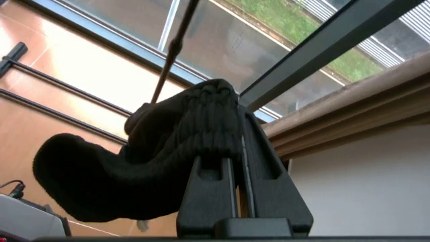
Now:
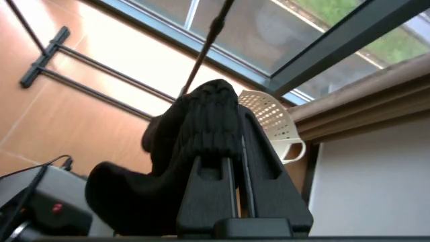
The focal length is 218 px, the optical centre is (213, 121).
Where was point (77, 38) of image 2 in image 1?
[36, 55]
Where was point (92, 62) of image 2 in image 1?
[52, 80]
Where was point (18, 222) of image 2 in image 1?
out of view
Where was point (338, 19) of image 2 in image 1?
[300, 40]
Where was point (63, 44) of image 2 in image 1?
[18, 61]
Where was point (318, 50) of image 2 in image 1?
[284, 69]
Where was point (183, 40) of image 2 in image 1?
[152, 58]
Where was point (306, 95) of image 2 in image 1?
[274, 113]
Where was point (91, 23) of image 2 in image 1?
[52, 40]
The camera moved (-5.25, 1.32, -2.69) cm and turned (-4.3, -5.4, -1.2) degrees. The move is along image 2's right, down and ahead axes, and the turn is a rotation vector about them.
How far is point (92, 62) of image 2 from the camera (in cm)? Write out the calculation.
In image 1: (52, 80)
Lens distortion: small
Corrected for the turn = (52, 80) rotated by (4.3, 5.4, 1.2) degrees = (80, 63)
Parallax in x = 80 - 92 = -12 px
Pixels from centre = 80 - 213 = -133 px
Depth = (focal length * move right - pixels from centre * move ahead) / parallax = (218 * (-5.25) - (-133) * (-2.69)) / (-12) = (-1144.5 - 357.77) / (-12) = -1502.27 / (-12) = 125.2 cm
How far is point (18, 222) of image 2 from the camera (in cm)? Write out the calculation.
In image 1: out of view, so can't triangulate
Depth ~ 79.5 cm
